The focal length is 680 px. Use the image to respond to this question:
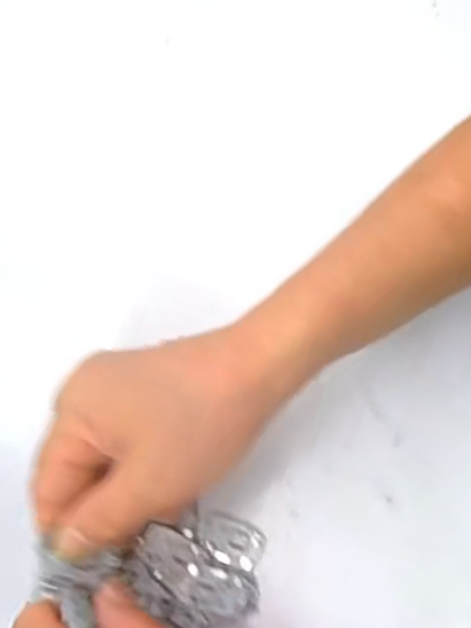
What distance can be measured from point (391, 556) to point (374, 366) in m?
0.094

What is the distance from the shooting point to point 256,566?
328mm

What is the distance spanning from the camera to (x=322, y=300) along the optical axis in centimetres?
28.0

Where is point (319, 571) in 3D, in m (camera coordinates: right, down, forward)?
(0.042, 0.124, 0.326)

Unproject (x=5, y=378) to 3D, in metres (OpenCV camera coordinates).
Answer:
(-0.115, 0.034, 0.382)

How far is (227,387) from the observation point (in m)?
0.265

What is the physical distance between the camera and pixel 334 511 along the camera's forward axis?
1.094 feet

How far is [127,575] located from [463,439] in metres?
0.173

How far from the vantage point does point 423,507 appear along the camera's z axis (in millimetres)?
328

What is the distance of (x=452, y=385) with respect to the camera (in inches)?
13.56

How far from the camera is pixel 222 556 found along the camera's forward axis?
1.074ft

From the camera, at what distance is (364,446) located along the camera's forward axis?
0.340 m

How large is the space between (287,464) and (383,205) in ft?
0.452

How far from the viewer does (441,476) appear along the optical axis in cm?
33.1

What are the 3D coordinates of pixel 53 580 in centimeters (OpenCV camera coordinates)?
(-7.0, 10.7, 29.2)

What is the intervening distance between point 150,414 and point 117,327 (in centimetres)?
13.5

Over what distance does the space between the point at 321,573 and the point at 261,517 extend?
3.9 centimetres
